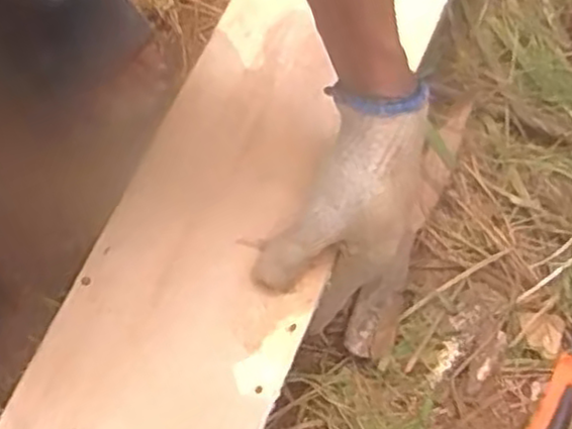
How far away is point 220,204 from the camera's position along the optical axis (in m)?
0.487

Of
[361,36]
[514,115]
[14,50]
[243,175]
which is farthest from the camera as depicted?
[514,115]

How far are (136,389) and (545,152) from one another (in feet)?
1.327

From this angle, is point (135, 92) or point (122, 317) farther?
point (135, 92)

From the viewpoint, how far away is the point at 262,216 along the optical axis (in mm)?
484

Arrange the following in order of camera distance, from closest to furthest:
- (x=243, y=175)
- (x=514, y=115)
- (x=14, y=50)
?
(x=243, y=175) → (x=14, y=50) → (x=514, y=115)

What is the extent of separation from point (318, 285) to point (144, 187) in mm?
137

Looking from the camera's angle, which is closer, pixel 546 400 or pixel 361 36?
pixel 361 36

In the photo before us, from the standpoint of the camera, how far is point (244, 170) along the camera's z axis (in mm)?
501

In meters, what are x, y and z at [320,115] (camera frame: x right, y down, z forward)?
(0.024, -0.070, 0.515)

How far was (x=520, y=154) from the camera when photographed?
63.7 centimetres

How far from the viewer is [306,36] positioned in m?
0.536

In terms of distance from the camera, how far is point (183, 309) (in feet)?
1.488

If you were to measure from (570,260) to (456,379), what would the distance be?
130 millimetres

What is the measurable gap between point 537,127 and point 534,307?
167 millimetres

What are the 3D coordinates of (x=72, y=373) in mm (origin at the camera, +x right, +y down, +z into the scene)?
(-133, 99, 433)

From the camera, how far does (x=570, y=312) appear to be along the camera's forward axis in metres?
0.554

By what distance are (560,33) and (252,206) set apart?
0.369 metres

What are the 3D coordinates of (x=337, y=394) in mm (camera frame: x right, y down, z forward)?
(37, 131, 516)

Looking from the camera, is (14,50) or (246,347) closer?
(246,347)

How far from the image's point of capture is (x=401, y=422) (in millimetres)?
523

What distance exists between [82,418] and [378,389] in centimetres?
21.9

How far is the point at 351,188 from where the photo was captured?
43.4cm
